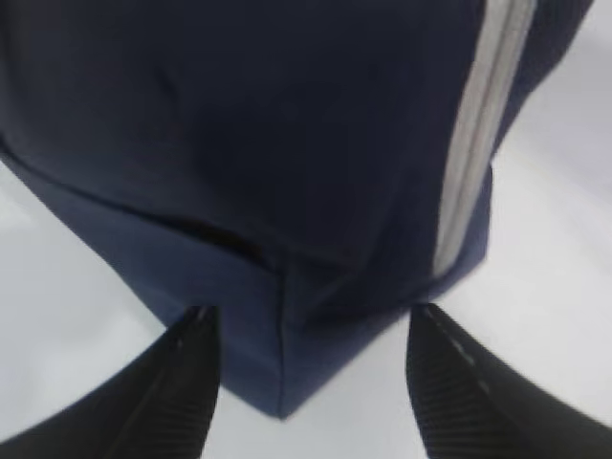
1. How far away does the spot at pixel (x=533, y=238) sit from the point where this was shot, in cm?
It's roughly 31 centimetres from the lens.
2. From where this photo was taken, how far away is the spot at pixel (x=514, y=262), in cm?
That's 31 centimetres.
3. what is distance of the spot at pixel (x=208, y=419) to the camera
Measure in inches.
That's 4 inches.
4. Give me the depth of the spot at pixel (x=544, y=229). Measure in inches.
I'd say 12 inches.
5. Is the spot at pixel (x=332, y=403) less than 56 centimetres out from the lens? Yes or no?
yes
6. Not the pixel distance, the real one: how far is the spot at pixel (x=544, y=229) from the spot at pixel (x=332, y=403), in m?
About 0.18 metres.
